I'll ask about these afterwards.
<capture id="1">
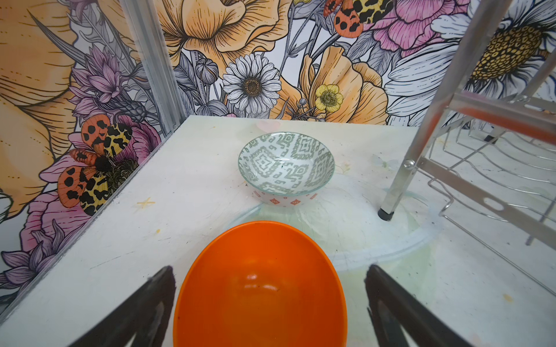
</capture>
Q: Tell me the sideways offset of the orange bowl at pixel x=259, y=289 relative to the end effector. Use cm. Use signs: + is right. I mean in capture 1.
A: -0.8
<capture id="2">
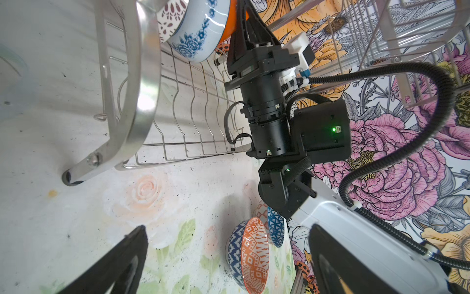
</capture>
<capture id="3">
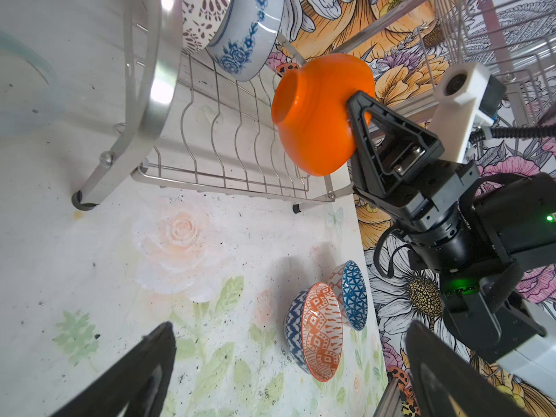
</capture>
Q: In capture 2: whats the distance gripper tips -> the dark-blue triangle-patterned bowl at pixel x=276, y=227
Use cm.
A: 42.3
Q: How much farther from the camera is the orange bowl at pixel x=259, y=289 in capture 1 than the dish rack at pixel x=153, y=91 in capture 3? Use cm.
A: 6.0
